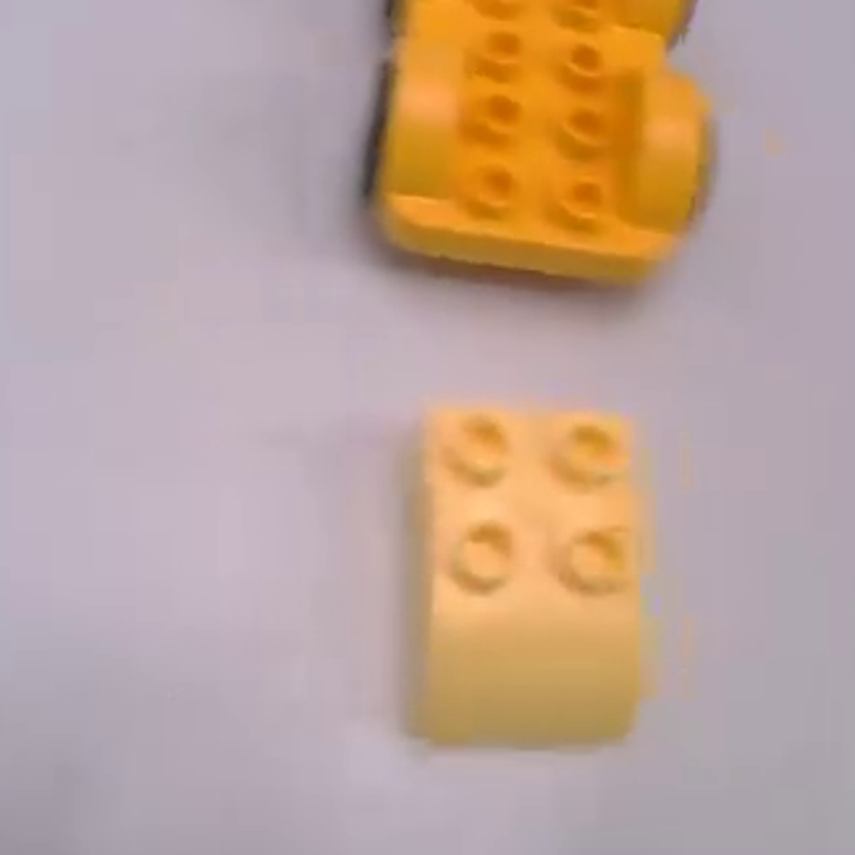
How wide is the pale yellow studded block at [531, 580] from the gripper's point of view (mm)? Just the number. 32
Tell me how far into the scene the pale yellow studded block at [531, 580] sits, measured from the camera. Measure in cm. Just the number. 14.3
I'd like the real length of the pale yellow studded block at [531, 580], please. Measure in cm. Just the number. 4.9
